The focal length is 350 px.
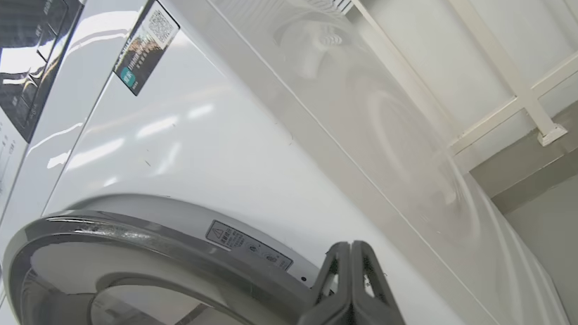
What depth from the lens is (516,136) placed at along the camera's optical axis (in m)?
0.982

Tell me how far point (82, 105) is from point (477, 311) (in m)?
0.374

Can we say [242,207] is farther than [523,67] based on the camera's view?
No

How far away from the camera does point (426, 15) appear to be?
95.3 centimetres

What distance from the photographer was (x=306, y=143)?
254 millimetres

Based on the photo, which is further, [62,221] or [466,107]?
[466,107]

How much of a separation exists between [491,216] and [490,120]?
51.5 cm

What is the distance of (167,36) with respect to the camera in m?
0.246

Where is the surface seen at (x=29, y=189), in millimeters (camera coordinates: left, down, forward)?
(252, 27, 365)

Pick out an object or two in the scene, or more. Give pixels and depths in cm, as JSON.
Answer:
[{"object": "washer", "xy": [228, 146], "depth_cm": 26.5}]

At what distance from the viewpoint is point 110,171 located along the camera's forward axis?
315 millimetres

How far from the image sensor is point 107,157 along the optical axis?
0.309 meters

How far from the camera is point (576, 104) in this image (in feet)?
3.041

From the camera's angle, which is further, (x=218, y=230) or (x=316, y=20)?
(x=316, y=20)

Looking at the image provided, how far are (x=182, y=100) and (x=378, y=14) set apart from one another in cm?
89.4

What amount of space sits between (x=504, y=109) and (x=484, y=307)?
0.796 m

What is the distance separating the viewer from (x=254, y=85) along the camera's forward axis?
25.5 cm

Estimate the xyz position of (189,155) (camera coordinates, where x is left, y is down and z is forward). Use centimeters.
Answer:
(7.6, -0.4, 28.0)
